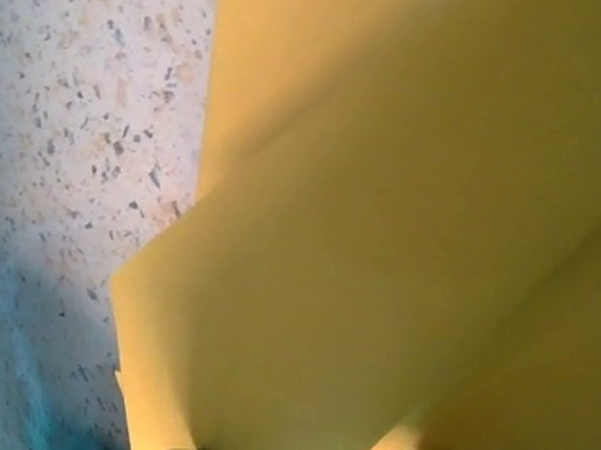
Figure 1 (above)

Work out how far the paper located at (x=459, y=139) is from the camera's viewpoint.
6.6 cm.
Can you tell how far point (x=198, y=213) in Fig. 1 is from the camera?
8.6 cm.
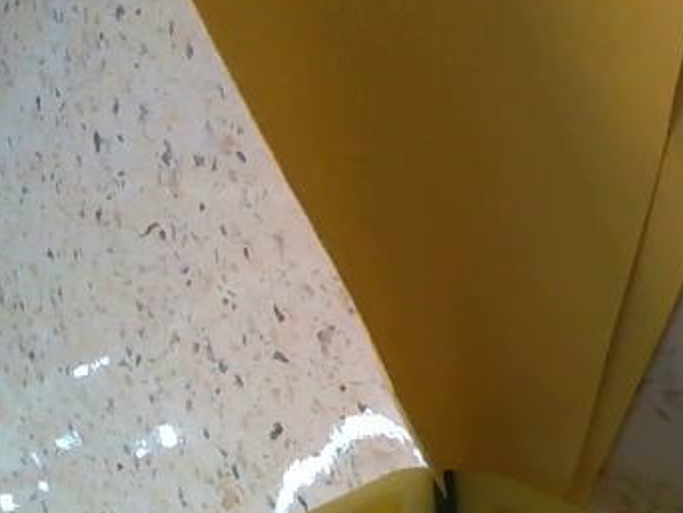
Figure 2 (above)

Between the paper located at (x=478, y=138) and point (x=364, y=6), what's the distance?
2.2 cm.
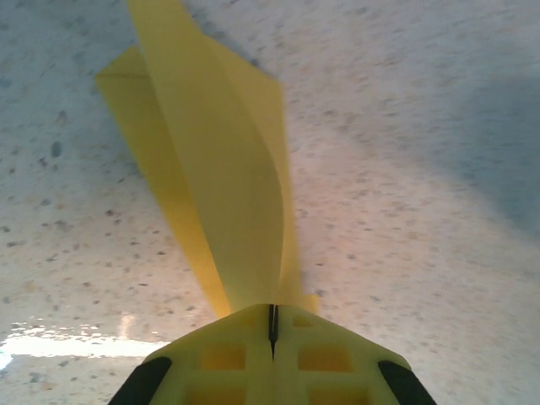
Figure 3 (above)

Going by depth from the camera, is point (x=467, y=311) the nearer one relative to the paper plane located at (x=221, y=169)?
No.
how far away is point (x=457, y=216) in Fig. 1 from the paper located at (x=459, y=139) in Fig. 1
0.8 cm.
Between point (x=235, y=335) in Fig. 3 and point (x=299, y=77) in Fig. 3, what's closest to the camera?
Point (x=235, y=335) in Fig. 3.
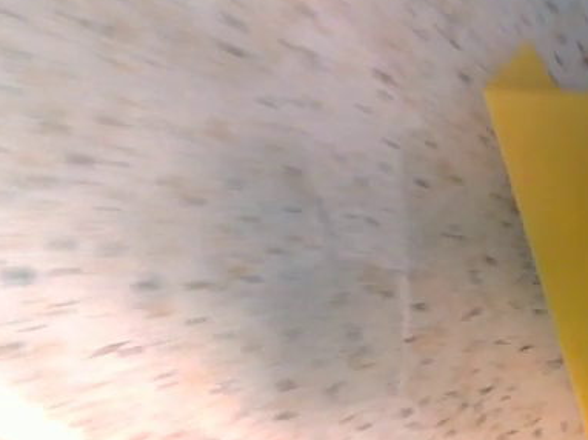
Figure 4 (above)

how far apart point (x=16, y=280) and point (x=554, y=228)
12.6 cm.
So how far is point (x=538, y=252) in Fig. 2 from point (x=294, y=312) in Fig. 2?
5.2 cm.
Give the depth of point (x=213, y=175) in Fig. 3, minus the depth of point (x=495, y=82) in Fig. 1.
7.3 cm.
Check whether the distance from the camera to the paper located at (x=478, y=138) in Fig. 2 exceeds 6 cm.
Yes.
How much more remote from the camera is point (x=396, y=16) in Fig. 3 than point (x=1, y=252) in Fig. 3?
4.9 cm.
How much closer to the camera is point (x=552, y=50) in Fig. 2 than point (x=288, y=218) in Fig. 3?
7.8 cm.
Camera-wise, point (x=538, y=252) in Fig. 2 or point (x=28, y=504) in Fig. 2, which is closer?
Point (x=538, y=252) in Fig. 2.
